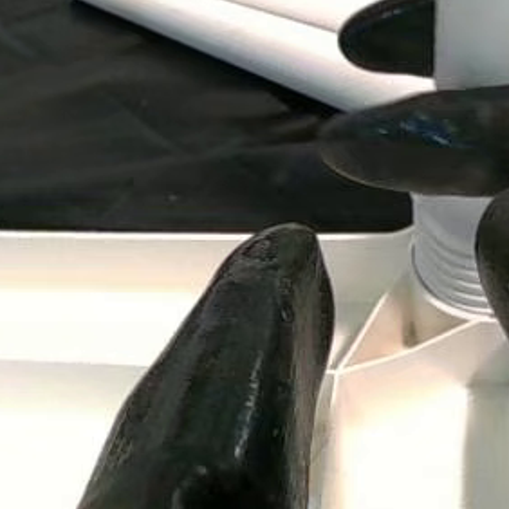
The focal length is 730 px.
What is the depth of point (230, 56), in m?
0.348
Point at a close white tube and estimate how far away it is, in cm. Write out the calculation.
Location: (289, 53)
Endpoints: (231, 64), (254, 9)
Apparent size = √((254 − 231)² + (64 − 9)²) = 60 px
Actual size ≈ 2.9 cm
Depth = focal length × actual size / apparent size = 730 × 2.9 / 60 = 35.3 cm
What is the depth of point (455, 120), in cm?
16.1
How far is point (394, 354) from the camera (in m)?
0.202
